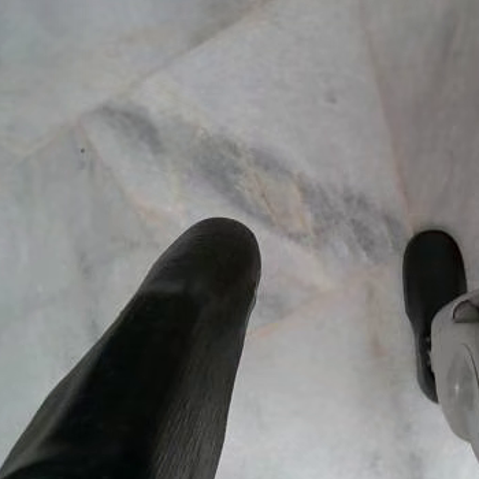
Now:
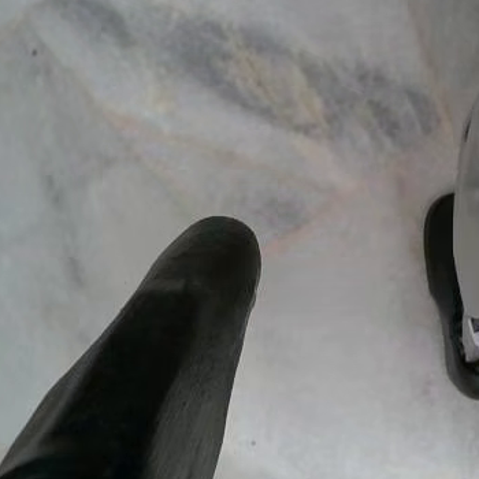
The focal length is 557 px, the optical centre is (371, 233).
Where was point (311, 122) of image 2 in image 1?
[302, 232]
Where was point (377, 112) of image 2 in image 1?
[357, 230]
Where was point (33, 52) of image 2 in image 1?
[81, 150]
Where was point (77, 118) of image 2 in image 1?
[110, 207]
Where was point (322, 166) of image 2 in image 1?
[307, 268]
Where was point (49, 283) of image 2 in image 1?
[72, 340]
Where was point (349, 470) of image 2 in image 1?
out of view
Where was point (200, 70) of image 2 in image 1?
[215, 179]
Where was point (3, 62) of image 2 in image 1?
[56, 155]
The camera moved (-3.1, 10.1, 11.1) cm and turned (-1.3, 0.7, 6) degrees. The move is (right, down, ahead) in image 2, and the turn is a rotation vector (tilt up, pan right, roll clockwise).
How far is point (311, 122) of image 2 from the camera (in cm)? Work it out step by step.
In image 1: (302, 232)
Lens distortion: small
Corrected for the turn = (302, 232) rotated by (1.3, -0.7, -6) degrees = (295, 227)
Disparity in y = 227 - 122 = 105 px
Pixels from centre = 227 - 233 = -6 px
Depth = (focal length × move down - pixels from centre × move ahead) / disparity = (557 × 10.1 - (-6) × 11.1) / 105 = (5625.7 - (-66.6)) / 105 = 5692.3 / 105 = 54.2 cm
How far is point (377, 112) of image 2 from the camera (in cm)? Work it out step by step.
In image 1: (357, 230)
Lens distortion: small
Corrected for the turn = (357, 230) rotated by (1.3, -0.7, -6) degrees = (349, 219)
Disparity in y = 219 - 112 = 107 px
Pixels from centre = 219 - 233 = -14 px
Depth = (focal length × move down - pixels from centre × move ahead) / disparity = (557 × 10.1 - (-14) × 11.1) / 107 = (5625.7 - (-155.4)) / 107 = 5781.1 / 107 = 54.0 cm
